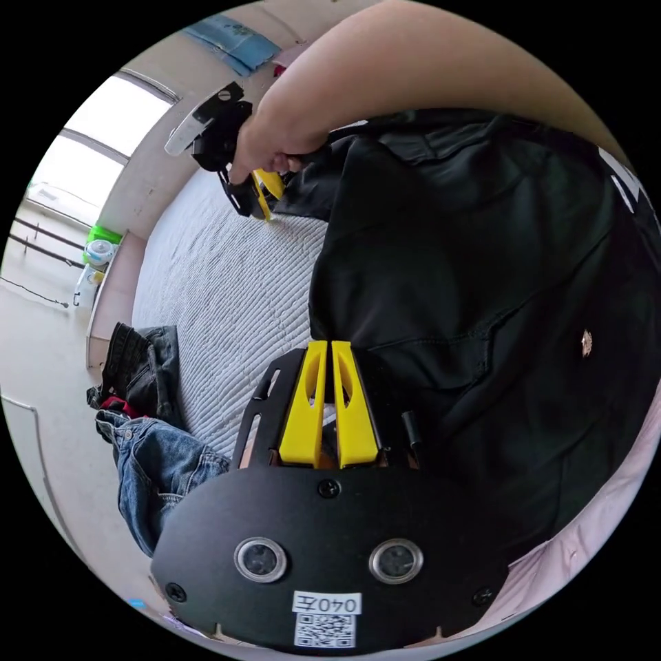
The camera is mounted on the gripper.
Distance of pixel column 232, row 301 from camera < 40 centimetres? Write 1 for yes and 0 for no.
1

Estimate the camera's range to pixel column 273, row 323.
Roughly 21.5 centimetres.

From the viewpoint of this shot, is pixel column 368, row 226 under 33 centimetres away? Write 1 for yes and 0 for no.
1

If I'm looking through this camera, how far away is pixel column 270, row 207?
It's roughly 27.8 centimetres from the lens.

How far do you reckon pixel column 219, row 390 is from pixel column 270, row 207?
Best guess: 30.1 centimetres.

